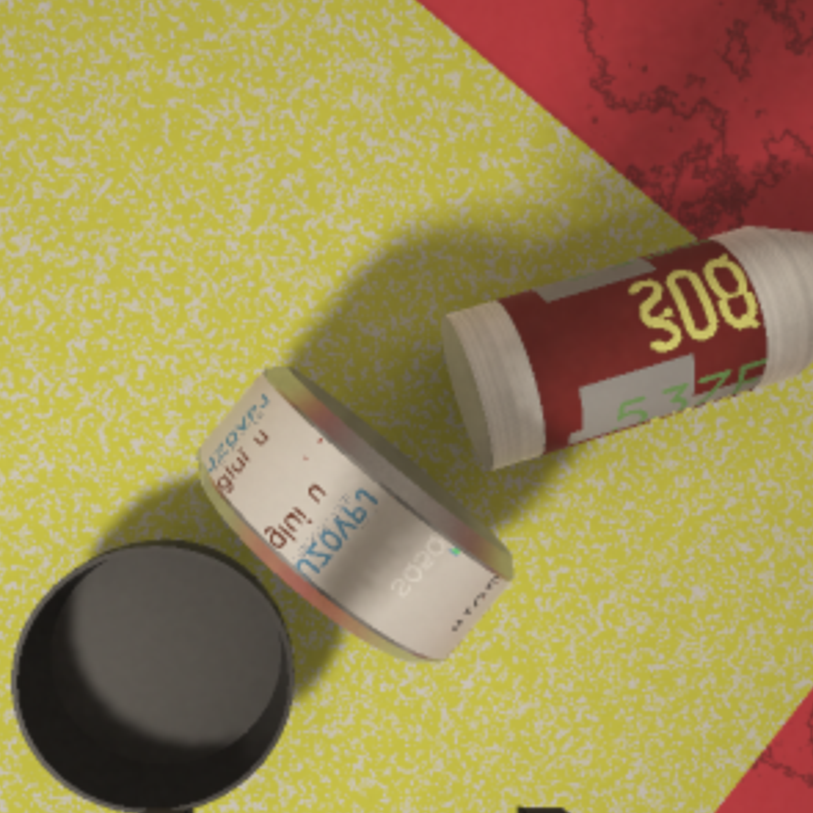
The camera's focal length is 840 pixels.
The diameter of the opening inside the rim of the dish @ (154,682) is 7.6 centimetres.
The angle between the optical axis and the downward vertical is 8 deg.
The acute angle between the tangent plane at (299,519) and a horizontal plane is 21 deg.
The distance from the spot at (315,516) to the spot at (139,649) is 11.0 centimetres.
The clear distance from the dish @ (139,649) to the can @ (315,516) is 2.0 centimetres.
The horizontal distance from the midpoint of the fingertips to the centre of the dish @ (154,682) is 5.5 centimetres.
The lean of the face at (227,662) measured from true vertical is 90 deg.
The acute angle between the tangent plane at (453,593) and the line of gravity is 56 deg.
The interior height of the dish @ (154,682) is 2.0 centimetres.
